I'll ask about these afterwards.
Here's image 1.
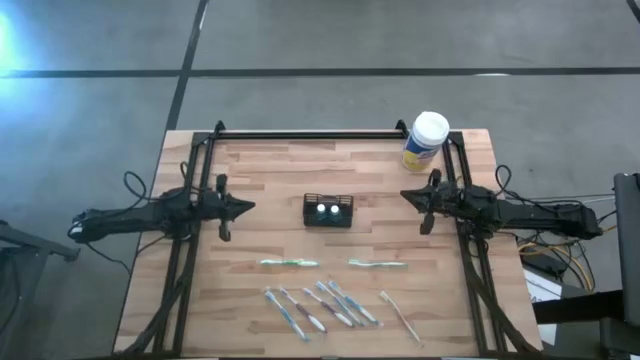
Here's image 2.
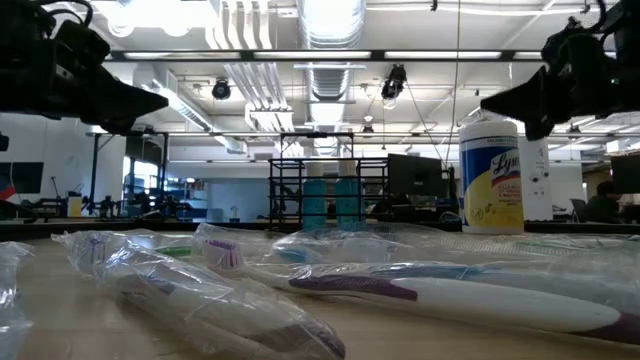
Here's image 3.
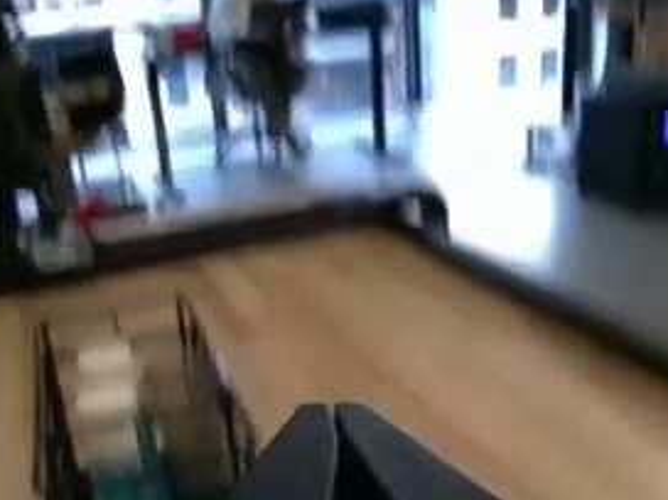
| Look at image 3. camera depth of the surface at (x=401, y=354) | 53.3cm. |
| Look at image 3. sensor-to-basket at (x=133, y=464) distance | 29.1cm. |
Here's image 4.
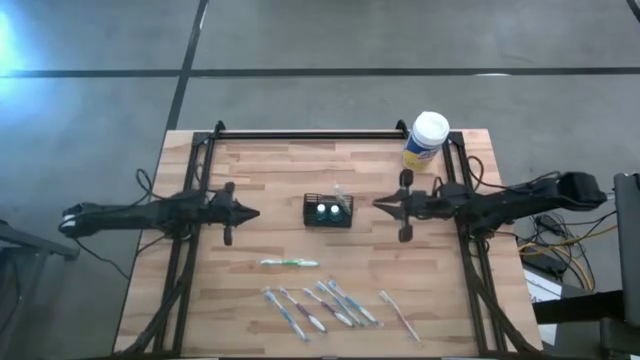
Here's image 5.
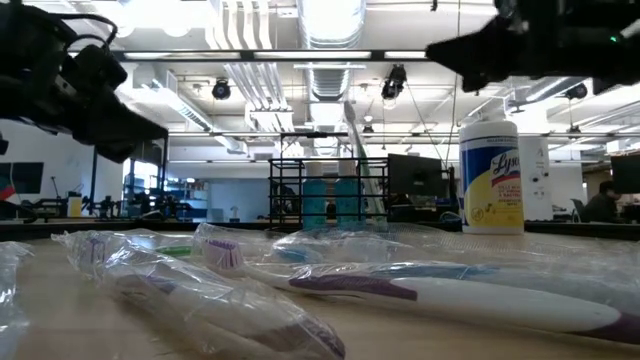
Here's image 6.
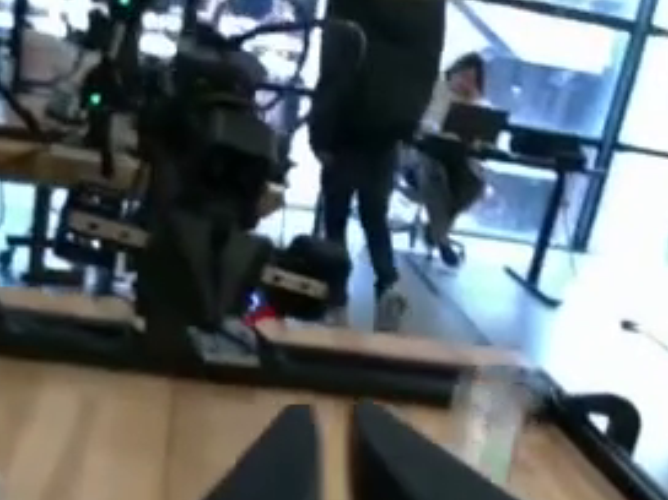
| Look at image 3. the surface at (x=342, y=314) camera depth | 60.2cm. |
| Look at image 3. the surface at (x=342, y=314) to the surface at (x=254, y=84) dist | 345.9cm. |
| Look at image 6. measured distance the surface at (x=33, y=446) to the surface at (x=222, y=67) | 27.9cm. |
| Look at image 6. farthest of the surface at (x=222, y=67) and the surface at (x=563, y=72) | The surface at (x=563, y=72). |
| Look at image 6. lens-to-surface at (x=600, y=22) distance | 451.4cm. |
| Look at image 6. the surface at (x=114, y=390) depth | 61.6cm. |
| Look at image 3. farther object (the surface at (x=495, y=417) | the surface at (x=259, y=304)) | The surface at (x=259, y=304). |
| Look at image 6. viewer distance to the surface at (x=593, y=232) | 476.7cm. |
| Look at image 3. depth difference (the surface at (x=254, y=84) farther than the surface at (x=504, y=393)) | 345.6cm. |
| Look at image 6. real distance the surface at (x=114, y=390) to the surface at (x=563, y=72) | 432.9cm. |
